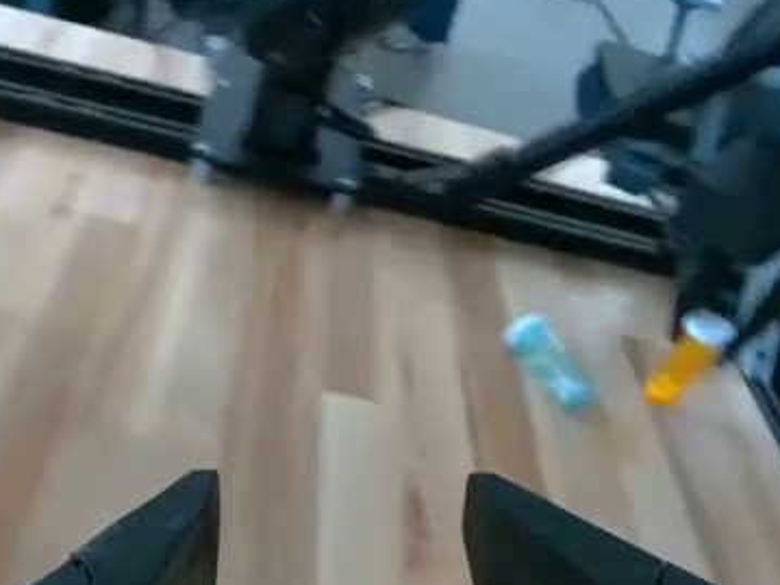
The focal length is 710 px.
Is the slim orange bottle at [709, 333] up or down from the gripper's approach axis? down
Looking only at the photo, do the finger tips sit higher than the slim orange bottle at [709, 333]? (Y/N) N
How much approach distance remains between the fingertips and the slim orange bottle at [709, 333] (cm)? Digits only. 30.9
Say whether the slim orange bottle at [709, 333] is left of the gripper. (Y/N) N
